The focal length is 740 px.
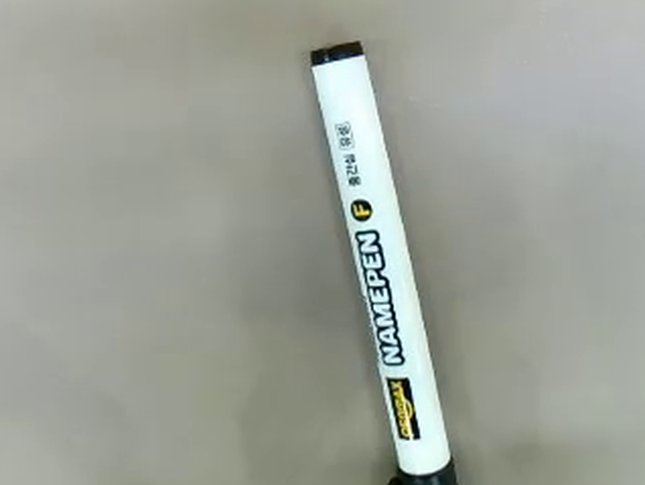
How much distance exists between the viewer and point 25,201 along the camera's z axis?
14.5cm

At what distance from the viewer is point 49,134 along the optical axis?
5.57 inches

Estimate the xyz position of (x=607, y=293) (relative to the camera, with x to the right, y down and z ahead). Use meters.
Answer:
(0.060, 0.010, 0.147)

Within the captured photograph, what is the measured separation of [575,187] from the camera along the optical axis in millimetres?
142

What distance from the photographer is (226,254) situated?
147 mm

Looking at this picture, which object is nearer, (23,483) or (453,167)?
(453,167)

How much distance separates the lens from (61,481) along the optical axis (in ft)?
0.535

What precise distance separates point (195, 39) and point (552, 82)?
0.069 metres

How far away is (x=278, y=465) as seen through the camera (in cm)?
16.0

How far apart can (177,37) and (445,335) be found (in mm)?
81

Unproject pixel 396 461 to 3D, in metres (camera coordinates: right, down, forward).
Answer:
(0.017, 0.049, 0.159)

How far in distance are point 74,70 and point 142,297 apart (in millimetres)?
49

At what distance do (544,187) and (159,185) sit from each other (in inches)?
3.01

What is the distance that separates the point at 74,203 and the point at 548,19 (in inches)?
3.97

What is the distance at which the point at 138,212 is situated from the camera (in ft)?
0.477

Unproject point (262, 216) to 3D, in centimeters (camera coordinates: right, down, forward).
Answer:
(-1.2, -0.5, 14.5)

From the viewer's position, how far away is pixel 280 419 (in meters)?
0.157

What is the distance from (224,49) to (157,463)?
3.64 inches

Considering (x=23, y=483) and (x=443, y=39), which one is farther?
(x=23, y=483)

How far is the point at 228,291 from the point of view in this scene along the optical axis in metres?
0.149

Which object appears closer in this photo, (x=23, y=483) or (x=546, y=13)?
(x=546, y=13)
